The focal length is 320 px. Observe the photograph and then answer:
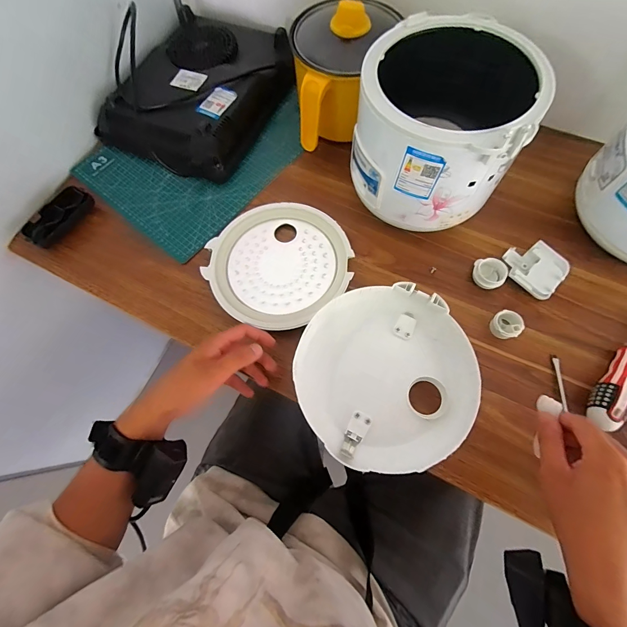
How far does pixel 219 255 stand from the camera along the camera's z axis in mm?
473

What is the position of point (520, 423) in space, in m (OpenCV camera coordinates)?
(0.243, 0.129, 0.377)

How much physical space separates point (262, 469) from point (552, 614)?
42.9cm

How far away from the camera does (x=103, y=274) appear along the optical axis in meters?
0.489

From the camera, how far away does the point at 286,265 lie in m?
0.473

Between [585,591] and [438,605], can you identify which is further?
[438,605]

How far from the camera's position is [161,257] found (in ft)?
1.605

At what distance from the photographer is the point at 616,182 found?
0.404 meters

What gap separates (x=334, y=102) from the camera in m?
0.484

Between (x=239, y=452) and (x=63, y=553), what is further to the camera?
(x=239, y=452)

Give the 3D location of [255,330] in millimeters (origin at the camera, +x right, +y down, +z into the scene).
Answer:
(-70, 20, 392)

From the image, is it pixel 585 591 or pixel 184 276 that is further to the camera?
pixel 184 276

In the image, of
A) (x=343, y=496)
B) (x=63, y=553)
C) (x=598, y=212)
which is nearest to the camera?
(x=63, y=553)

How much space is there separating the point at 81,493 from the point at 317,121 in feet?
1.814

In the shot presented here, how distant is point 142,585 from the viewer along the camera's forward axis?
27.9 centimetres

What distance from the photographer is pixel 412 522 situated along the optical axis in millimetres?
482

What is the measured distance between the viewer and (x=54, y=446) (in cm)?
86.5

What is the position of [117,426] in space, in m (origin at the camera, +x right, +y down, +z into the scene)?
(-0.199, 0.114, 0.326)

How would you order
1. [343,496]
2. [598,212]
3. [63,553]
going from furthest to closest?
[343,496] → [598,212] → [63,553]

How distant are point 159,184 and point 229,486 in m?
0.505

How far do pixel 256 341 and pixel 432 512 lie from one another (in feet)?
1.255

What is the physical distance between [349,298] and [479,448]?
233 millimetres

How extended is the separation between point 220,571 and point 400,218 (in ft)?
1.438
